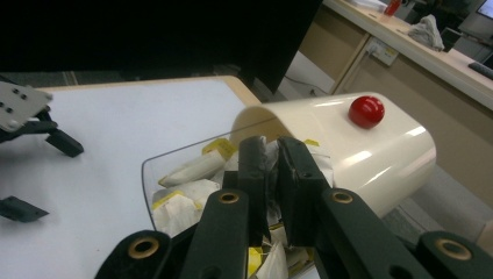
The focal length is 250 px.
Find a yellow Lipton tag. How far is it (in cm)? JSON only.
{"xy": [221, 144], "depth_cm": 21.5}
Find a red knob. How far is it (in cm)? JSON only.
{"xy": [366, 109], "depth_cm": 19.8}
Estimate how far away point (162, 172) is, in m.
0.37
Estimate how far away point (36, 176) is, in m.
0.31
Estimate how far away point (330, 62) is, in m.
1.75
